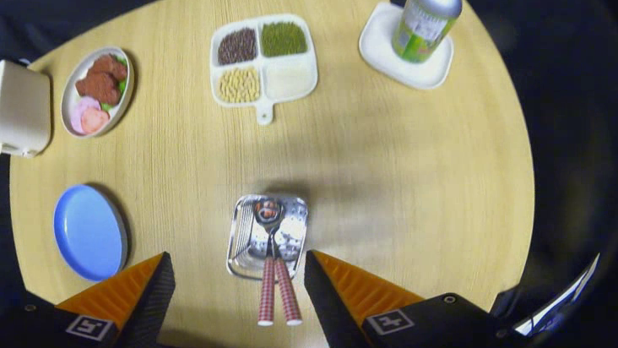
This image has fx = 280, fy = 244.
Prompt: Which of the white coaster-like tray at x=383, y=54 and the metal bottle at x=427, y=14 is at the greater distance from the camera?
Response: the white coaster-like tray

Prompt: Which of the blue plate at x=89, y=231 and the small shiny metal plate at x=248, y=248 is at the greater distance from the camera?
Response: the blue plate

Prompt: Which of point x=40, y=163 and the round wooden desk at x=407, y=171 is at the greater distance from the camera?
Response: point x=40, y=163

